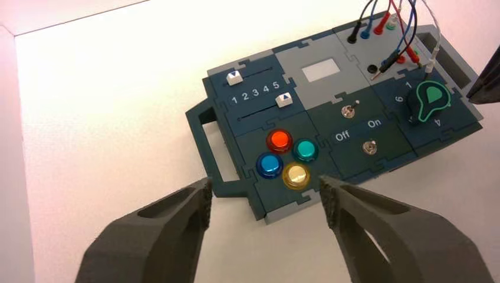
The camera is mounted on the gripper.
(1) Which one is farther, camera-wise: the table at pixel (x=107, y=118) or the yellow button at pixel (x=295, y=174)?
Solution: The table
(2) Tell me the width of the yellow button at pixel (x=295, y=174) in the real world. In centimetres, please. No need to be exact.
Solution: About 3 centimetres
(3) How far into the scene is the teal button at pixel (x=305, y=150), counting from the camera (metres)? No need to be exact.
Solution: About 0.30 metres
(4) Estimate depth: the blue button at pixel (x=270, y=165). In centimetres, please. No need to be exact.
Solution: About 30 centimetres
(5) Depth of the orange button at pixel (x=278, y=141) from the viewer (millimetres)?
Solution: About 308 millimetres
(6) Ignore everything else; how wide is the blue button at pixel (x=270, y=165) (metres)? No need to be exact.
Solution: About 0.03 metres
